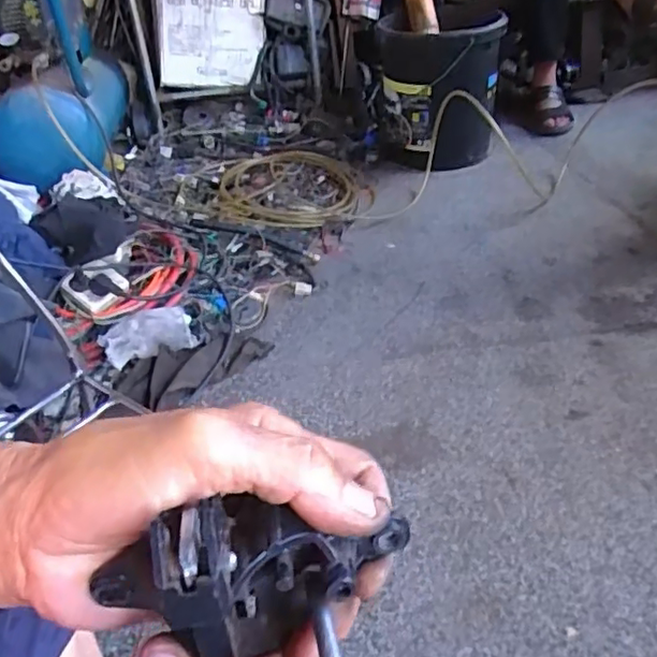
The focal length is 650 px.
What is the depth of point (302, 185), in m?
1.515
